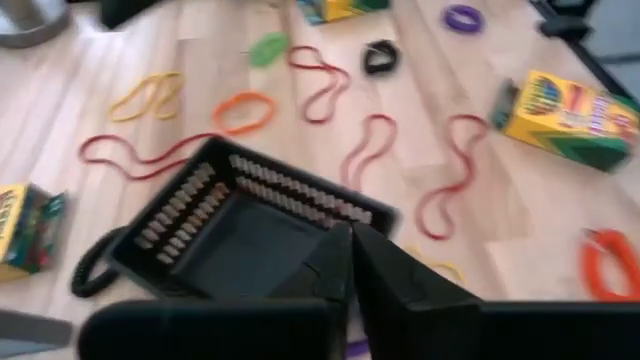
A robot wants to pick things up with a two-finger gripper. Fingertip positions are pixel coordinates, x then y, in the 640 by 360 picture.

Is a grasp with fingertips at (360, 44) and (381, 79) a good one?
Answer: Yes

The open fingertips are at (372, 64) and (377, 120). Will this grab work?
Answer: No

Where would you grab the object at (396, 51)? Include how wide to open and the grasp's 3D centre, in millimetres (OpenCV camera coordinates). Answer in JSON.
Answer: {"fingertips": [[355, 56], [409, 61]], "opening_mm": 63, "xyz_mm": [69, -144, 375]}

